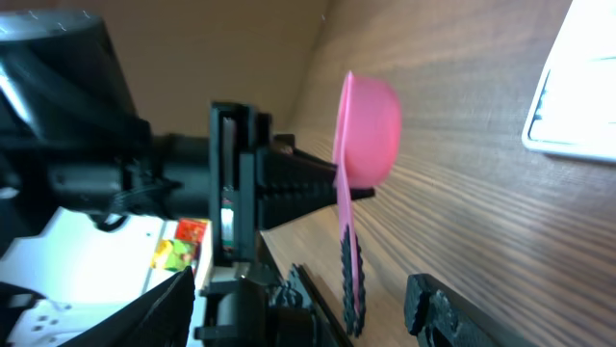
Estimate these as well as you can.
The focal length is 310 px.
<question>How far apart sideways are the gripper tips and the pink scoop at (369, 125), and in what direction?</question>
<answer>1.4 inches to the right</answer>
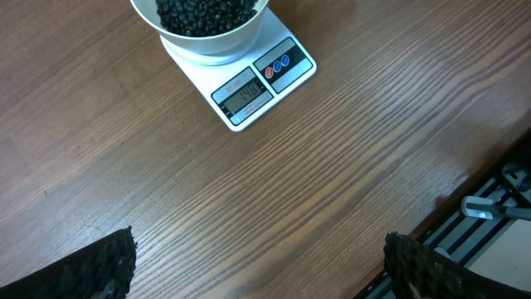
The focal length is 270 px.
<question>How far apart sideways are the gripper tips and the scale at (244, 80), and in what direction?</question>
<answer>1.2 inches to the left</answer>
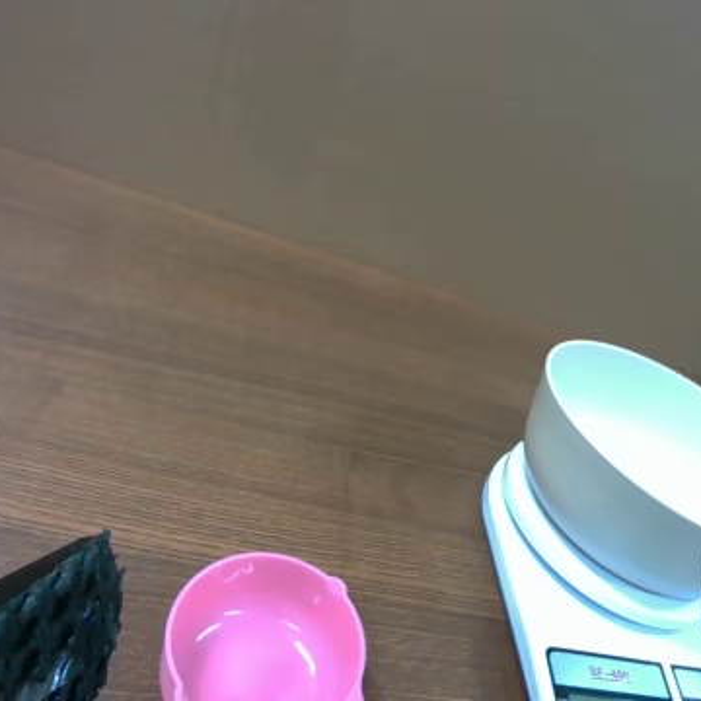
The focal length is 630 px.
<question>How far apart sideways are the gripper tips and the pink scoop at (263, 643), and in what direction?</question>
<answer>2.6 inches to the left</answer>
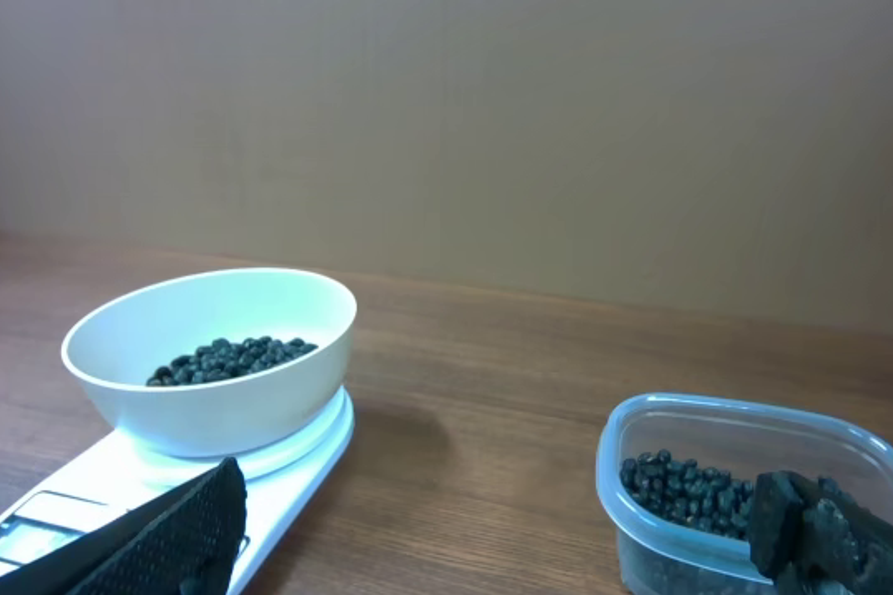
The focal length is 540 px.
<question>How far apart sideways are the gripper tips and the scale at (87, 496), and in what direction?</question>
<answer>9.6 inches to the left</answer>
